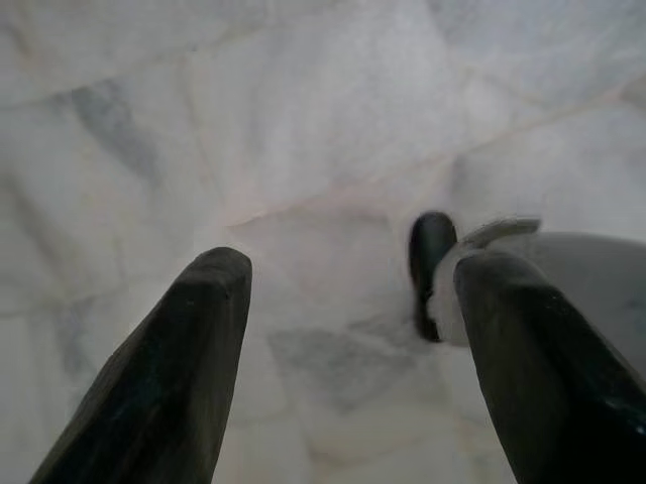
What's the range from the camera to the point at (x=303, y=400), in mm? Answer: 649 mm
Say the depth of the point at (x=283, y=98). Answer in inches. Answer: 24.1 in
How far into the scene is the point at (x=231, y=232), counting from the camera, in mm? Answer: 637 mm
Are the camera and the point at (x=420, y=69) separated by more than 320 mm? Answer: Yes
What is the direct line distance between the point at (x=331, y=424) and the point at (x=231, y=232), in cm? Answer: 34.2 cm
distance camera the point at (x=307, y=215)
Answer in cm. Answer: 62.4 cm
